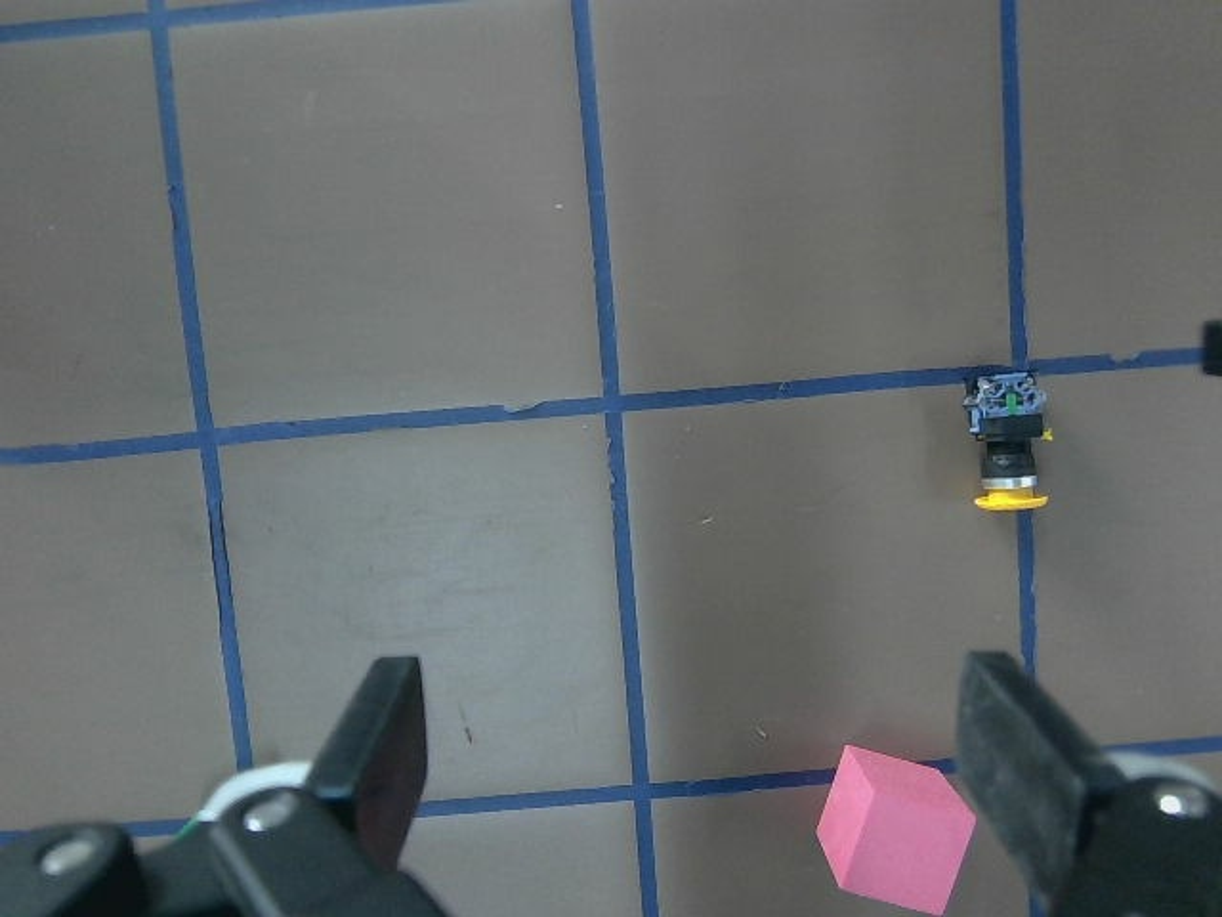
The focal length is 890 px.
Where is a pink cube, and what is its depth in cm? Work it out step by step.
Pixel: (898, 826)
Edges: (826, 808), (963, 854)
Span in the image = √((963 − 826)² + (854 − 808)²) = 145 px
Actual span ≈ 7.9 cm
Depth = focal length × actual span ÷ span in the image = 890 × 7.9 ÷ 145 = 48.5 cm
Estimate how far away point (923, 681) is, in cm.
53.9
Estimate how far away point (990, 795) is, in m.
0.131
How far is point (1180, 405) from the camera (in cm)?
52.3
